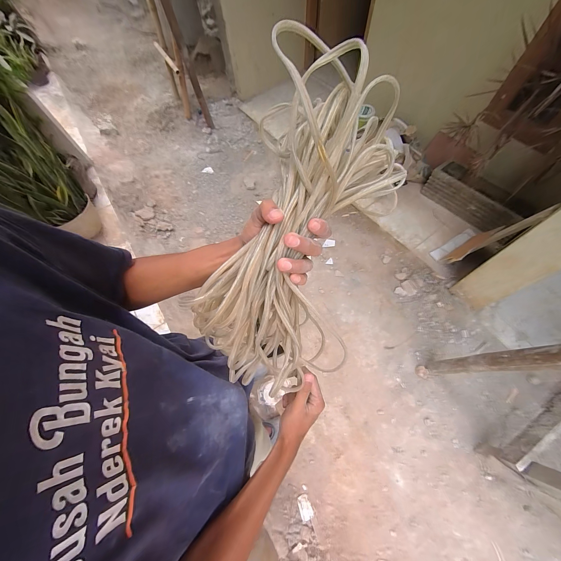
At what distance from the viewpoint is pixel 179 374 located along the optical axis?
34.1cm

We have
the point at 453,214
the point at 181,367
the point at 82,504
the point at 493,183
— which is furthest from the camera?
the point at 453,214

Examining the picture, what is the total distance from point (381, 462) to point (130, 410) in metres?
1.489

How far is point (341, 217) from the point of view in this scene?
2134 mm

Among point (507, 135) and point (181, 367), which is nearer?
point (181, 367)

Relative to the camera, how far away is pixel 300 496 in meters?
1.211

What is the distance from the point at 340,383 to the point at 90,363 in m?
1.448

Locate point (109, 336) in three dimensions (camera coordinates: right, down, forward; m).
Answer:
(-0.185, 0.060, 0.259)

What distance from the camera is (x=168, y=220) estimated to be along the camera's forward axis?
2273 mm

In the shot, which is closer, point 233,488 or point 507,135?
point 233,488

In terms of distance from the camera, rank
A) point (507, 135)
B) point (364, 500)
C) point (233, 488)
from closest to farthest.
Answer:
point (233, 488), point (364, 500), point (507, 135)

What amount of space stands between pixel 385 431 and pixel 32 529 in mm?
1539

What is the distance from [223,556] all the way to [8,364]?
1.200ft

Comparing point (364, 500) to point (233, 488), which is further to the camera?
point (364, 500)

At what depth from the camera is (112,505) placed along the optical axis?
0.187 metres

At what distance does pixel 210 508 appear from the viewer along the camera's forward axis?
35.7 cm

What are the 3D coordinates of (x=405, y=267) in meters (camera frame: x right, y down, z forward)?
(0.946, -0.100, 1.820)

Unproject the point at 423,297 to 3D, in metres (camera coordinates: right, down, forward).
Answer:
(1.020, 0.124, 1.709)

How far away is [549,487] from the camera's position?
988 mm

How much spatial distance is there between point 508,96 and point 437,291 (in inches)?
57.91

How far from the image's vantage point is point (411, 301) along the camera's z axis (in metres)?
1.708

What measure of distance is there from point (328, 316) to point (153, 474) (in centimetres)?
153.0

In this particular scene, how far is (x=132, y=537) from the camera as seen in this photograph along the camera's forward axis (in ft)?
0.656
